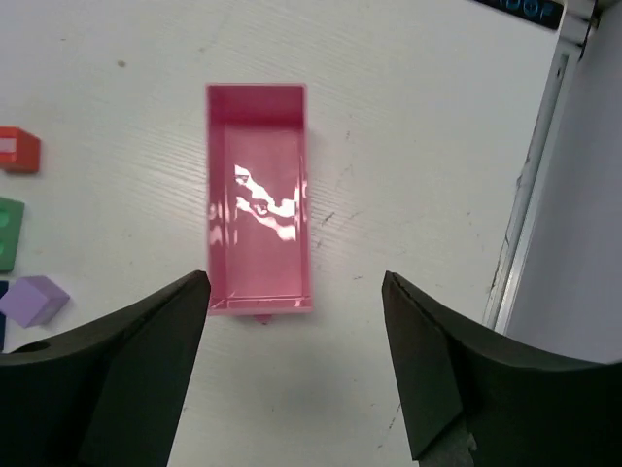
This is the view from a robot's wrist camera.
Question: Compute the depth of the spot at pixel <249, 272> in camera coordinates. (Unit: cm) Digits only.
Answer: 33.8

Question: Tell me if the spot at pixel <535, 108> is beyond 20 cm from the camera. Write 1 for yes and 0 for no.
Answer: 1

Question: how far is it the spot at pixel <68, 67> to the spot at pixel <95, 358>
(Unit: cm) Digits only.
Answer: 36.4

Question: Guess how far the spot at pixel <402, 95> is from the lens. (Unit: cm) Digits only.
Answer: 36.2

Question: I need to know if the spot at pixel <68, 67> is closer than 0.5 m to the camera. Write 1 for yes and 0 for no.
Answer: 1

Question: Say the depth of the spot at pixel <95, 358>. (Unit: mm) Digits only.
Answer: 74

